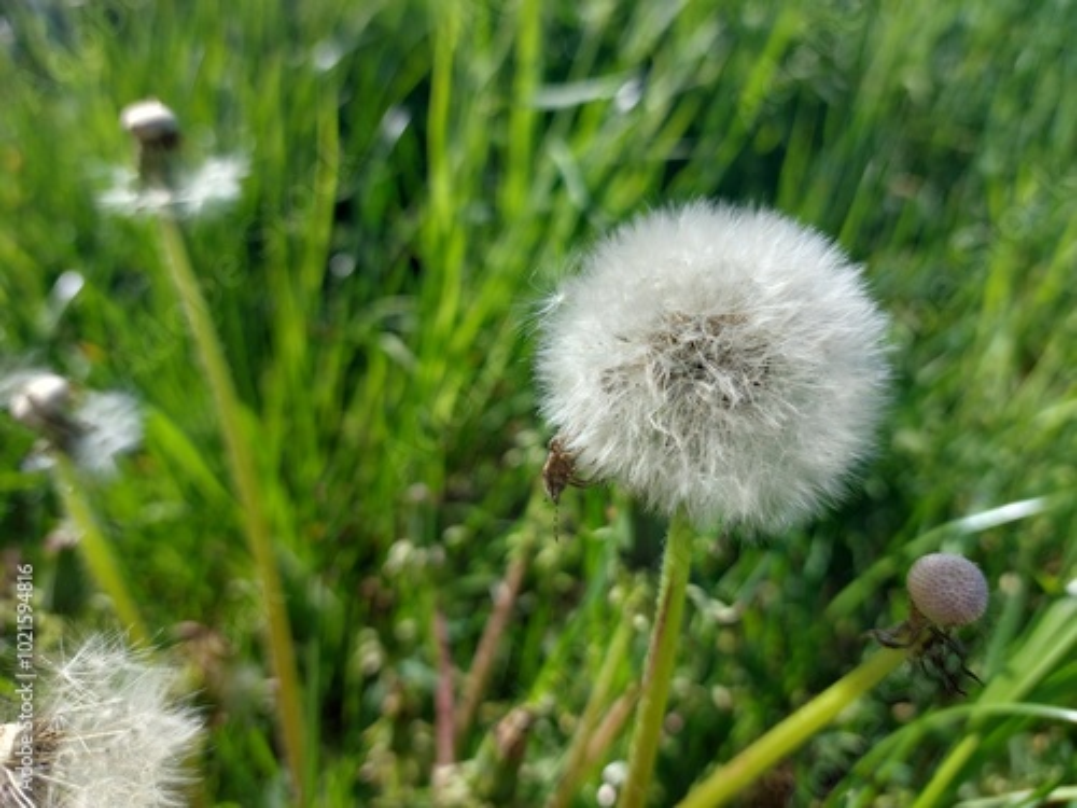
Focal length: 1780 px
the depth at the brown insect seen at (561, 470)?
236mm
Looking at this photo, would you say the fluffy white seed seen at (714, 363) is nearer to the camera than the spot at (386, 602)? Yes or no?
yes
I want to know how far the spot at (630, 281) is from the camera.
237mm
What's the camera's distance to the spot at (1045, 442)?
343mm
